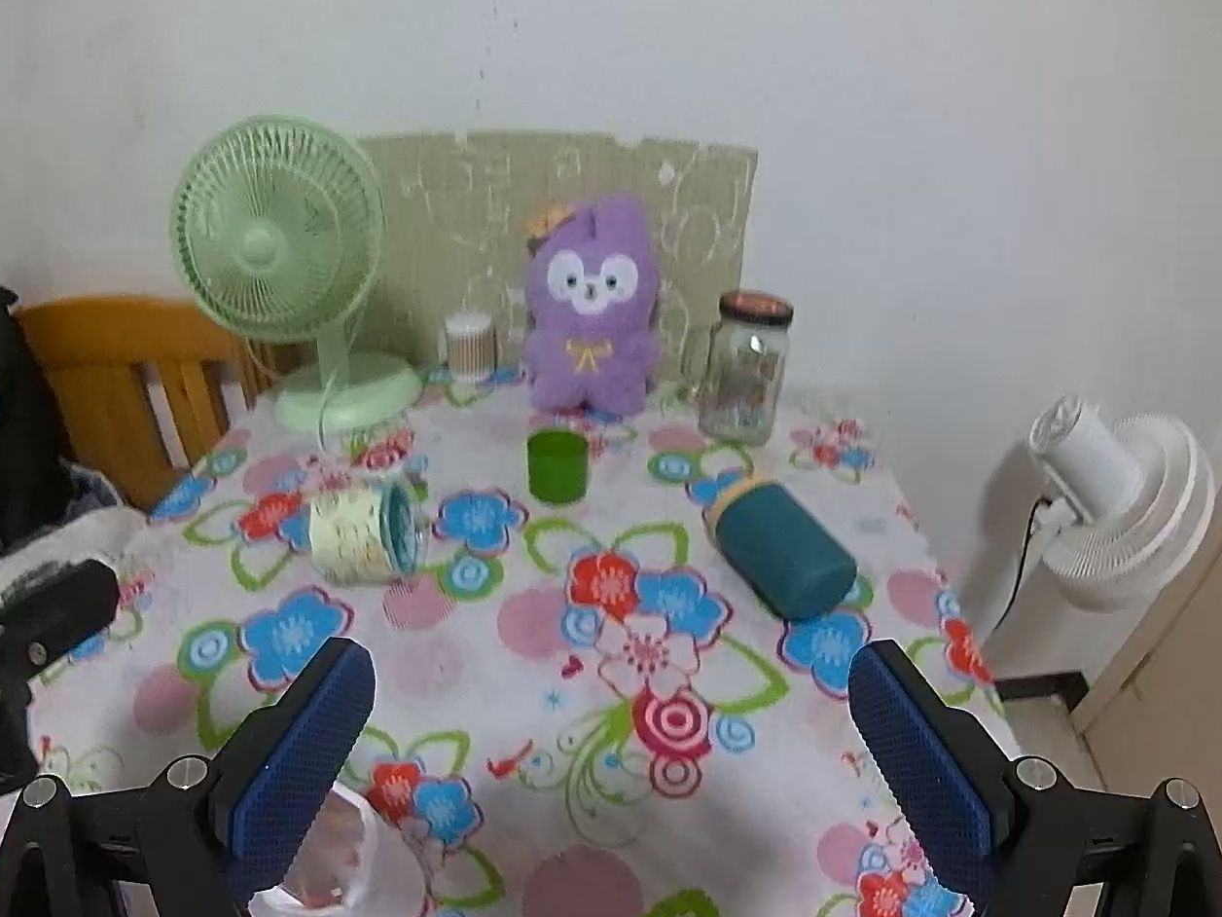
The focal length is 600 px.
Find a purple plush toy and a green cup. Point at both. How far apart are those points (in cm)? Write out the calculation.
Purple plush toy: pixel (591, 348), depth ≈ 59.3 cm
Green cup: pixel (557, 455), depth ≈ 51.8 cm
Offset across the image ≈ 11.3 cm
Depth offset = 59.3 − 51.8 = 7.5 cm
Distance = √(offset across the image² + depth offset²) = √(11.3² + 7.5²) = 13.6 cm
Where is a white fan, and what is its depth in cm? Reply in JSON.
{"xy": [1109, 507], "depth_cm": 55.7}
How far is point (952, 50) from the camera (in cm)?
47.1
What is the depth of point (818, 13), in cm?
47.1
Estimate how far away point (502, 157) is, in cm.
58.3
